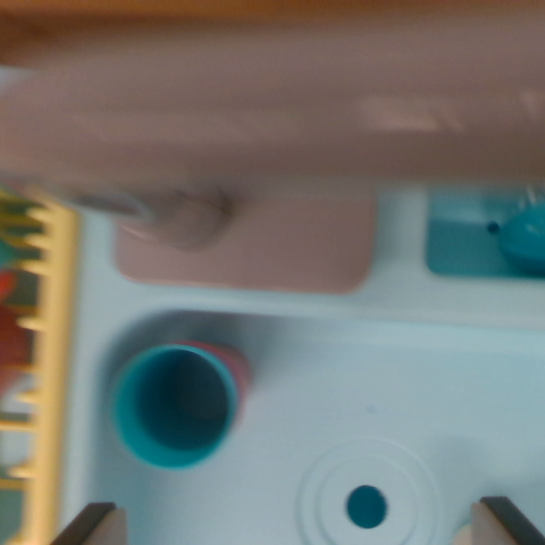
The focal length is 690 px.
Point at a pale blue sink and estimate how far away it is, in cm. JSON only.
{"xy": [502, 386], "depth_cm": 29.5}
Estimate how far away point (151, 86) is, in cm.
6.8
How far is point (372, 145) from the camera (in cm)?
6.3
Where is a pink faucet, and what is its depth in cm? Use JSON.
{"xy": [320, 108], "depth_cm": 6.2}
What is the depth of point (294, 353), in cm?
29.7
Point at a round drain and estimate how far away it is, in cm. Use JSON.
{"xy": [365, 505], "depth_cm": 29.9}
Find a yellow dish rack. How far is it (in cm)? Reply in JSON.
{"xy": [47, 340], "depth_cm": 23.3}
